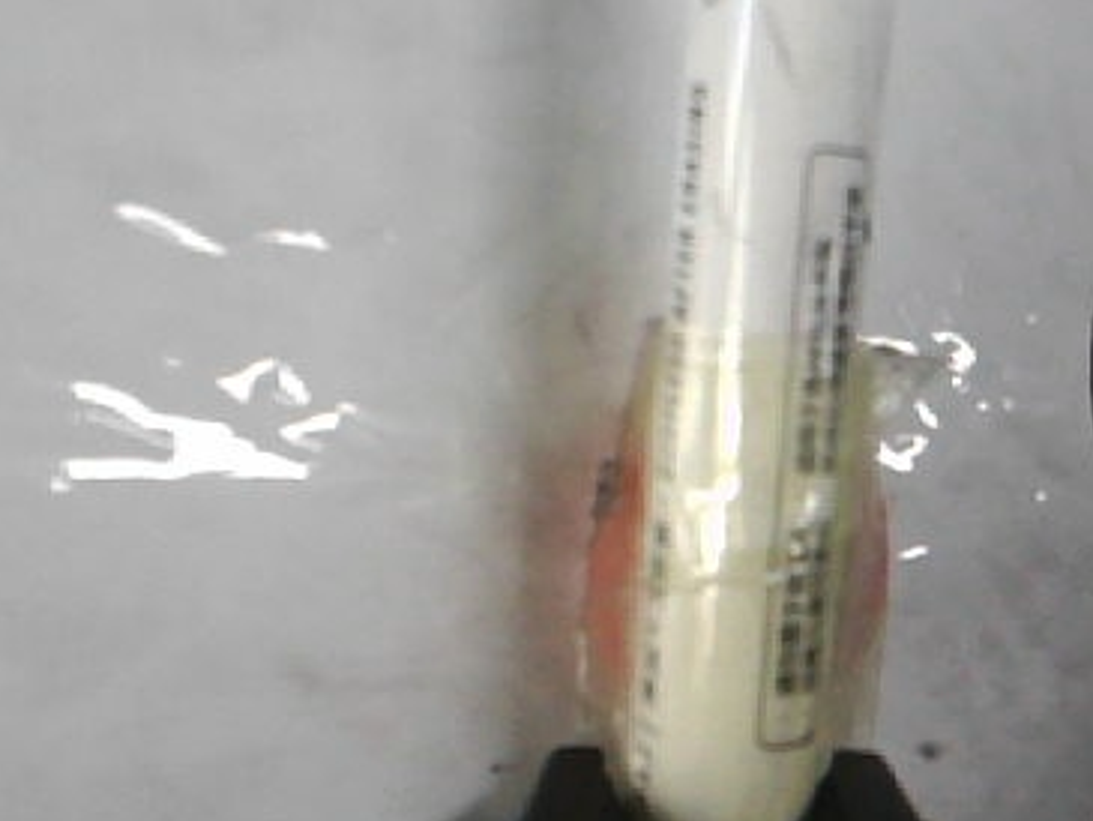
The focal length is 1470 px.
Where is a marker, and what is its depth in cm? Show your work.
Pixel: (741, 702)
Edges: (661, 328), (855, 347)
Size in pixels = √((855 − 661)² + (347 − 328)²) = 195 px
True size ≈ 1.3 cm
Depth = focal length × true size / size in pixels = 1470 × 1.3 / 195 = 9.8 cm
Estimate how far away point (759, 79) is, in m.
0.094
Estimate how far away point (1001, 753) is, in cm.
16.5
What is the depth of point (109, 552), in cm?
10.2
